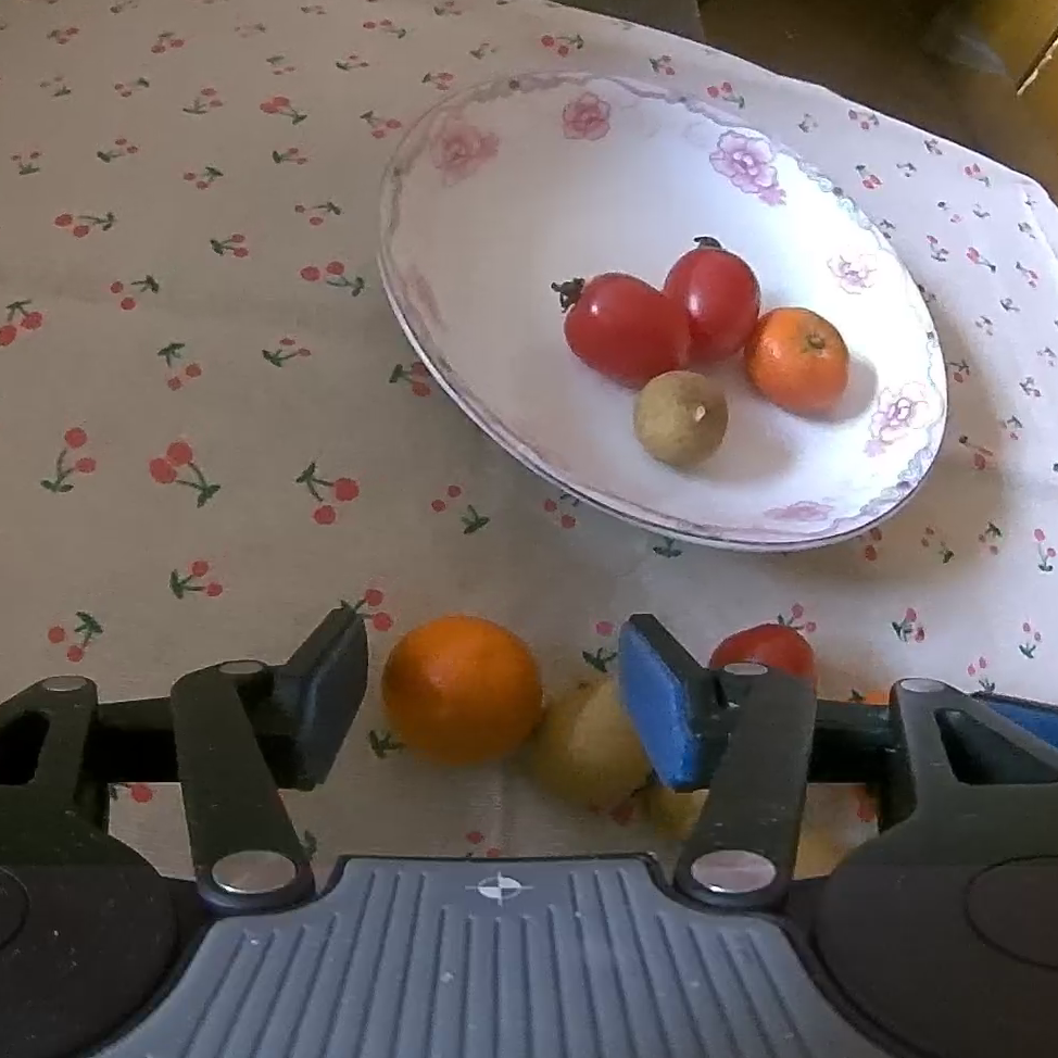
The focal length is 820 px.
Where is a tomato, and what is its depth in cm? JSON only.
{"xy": [715, 286], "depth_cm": 23.4}
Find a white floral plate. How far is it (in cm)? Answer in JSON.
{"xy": [528, 183], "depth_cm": 26.8}
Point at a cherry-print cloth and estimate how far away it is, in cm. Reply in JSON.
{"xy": [63, 379], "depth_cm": 19.6}
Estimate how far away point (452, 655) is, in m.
0.151
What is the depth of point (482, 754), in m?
0.156
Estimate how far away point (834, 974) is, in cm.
4.6
